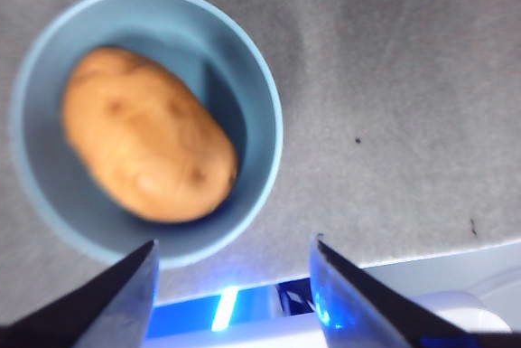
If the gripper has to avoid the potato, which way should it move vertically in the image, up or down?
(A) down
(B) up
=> A
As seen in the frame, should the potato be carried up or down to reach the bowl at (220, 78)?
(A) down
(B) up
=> B
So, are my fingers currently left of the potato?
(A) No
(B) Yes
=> A
